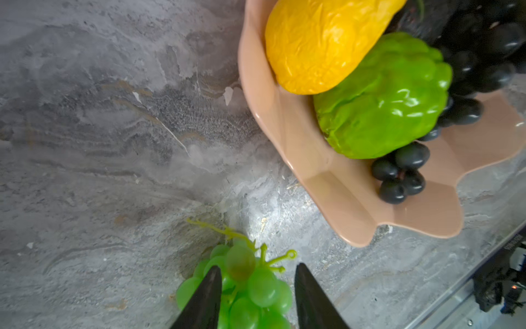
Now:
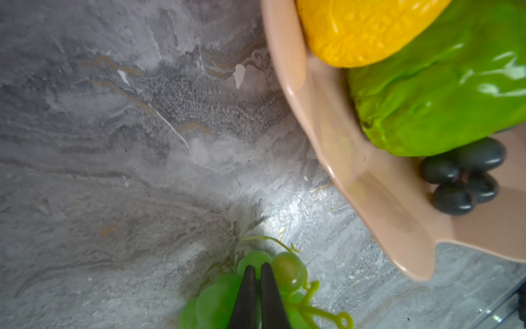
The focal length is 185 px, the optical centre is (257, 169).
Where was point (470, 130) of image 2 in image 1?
[392, 139]
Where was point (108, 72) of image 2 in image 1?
[125, 93]
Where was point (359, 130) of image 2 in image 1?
[323, 139]
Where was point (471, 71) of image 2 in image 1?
[383, 101]
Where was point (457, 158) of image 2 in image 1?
[395, 160]
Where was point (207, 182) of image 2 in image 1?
[202, 179]
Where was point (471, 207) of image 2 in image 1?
[404, 197]
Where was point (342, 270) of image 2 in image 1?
[315, 255]
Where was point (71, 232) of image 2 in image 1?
[91, 220]
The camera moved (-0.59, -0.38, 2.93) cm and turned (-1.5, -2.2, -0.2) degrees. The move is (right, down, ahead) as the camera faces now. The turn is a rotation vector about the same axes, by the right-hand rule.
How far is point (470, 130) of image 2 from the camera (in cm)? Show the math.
Same point in image 1: (392, 139)
Lens distortion: small
Without the rotation = (392, 139) rotated by (1.5, 2.2, 0.2) degrees = (404, 134)
Shift in x = 404 - 470 = -66 px
Pixels from centre = 404 - 257 = 147 px
Depth = (focal length * move right - pixels from centre * move ahead) / shift = (185 * (-0.59) - 147 * 2.93) / (-66) = (-109.15 - 430.71) / (-66) = -539.86 / (-66) = 8.2 cm
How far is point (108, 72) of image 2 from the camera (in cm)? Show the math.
Same point in image 1: (125, 93)
Lens distortion: small, but non-square pixels can throw off triangulation
Depth ≈ 9.5 cm
